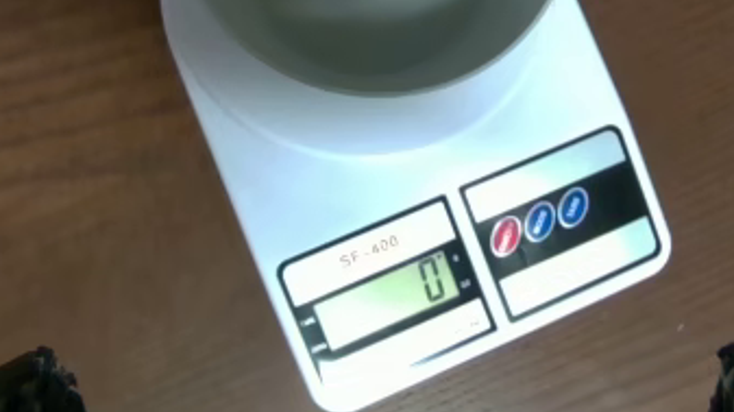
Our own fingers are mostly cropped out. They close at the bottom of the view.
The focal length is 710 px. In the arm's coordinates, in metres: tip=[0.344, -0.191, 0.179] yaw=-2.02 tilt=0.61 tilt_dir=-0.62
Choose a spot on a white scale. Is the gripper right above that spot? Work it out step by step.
White scale: at (449, 206)
Where the gripper would land: (342, 312)
Error right in the image ≈ 0.039 m
Error up in the image ≈ 0.039 m
Image right, in the arm's axes = (cos(yaw), sin(yaw)) = (cos(-2.02), sin(-2.02)) = (-0.434, -0.901)
Image up, in the arm's axes = (-sin(yaw), cos(yaw)) = (0.901, -0.434)
Move = error right × image right + error up × image up = 0.039 × (-0.434, -0.901) + 0.039 × (0.901, -0.434) = (0.018, -0.052) m
Goal = tip + move = (0.344, -0.191) + (0.018, -0.052) = (0.362, -0.243) m
Length of the move = √(0.018² + (-0.052)²) = 0.055 m
Lined up (within 0.02 m)? 0.055 ≥ 0.02, so no
